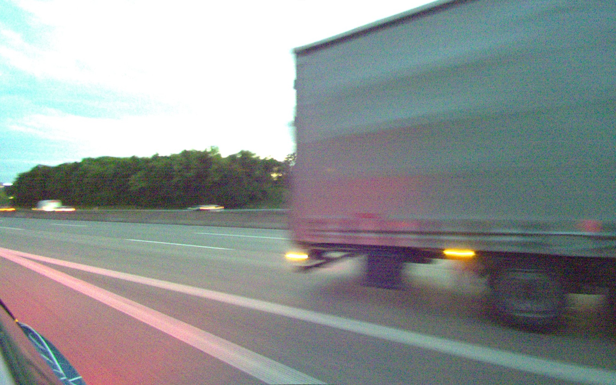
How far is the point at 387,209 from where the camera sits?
4321 mm

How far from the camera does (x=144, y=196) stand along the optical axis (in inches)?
2967

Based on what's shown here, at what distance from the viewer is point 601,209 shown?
316 cm

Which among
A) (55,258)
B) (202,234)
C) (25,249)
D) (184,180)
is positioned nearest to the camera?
(55,258)

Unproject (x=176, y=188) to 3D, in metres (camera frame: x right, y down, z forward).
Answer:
(-28.60, -0.75, 72.15)

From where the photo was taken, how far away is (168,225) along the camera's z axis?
24.1 m

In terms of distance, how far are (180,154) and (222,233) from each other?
6307cm

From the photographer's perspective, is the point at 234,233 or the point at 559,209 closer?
the point at 559,209

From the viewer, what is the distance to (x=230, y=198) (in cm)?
6886

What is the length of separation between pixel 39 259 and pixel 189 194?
6696 cm

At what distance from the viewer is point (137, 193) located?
73.9m

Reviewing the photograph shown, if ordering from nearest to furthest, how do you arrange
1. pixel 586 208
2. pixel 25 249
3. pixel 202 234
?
pixel 586 208, pixel 25 249, pixel 202 234

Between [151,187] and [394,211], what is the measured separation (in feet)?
255

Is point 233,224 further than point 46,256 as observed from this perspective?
Yes

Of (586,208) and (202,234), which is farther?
(202,234)

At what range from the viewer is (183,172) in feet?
234

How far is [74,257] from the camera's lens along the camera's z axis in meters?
8.85

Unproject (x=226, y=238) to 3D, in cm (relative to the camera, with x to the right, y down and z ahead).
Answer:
(-337, 200, 1411)

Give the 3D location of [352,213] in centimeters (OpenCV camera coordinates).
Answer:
(71, 30, 461)

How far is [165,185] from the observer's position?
71870 millimetres

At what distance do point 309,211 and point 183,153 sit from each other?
74720mm

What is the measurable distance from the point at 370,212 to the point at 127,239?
40.7 feet

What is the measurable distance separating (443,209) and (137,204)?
273 feet
